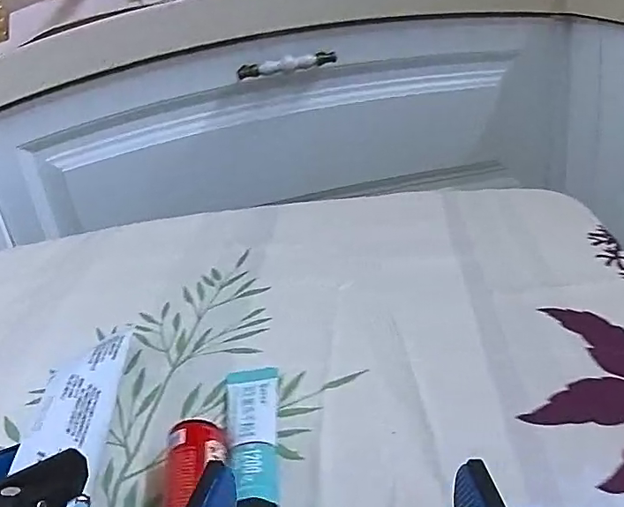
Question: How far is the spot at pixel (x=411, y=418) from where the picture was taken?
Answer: Maybe 21.0 centimetres.

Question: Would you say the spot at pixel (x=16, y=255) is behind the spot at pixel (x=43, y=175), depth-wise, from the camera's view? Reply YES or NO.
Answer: NO

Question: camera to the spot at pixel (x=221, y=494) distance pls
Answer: It's 10.7 centimetres away.

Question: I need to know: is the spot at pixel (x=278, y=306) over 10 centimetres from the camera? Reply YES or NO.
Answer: YES

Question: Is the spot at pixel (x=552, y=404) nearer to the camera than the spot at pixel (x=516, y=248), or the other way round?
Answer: It looks like the spot at pixel (x=552, y=404) is nearer.

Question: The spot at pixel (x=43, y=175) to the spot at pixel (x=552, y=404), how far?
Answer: It comes to 62.1 centimetres.

